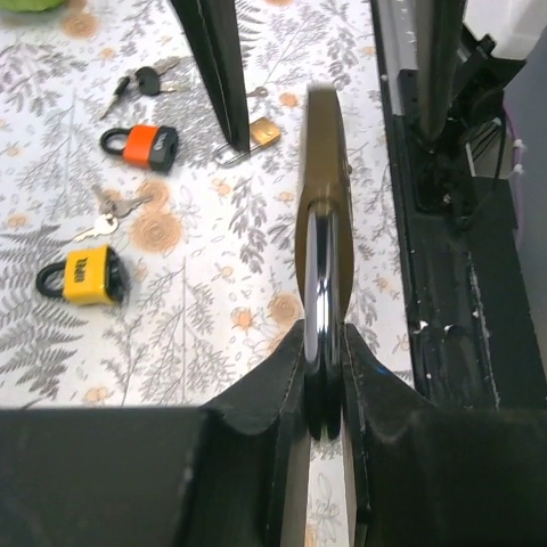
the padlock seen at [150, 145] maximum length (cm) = 7.5
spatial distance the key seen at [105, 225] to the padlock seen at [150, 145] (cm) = 8.7
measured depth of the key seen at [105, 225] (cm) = 41.0
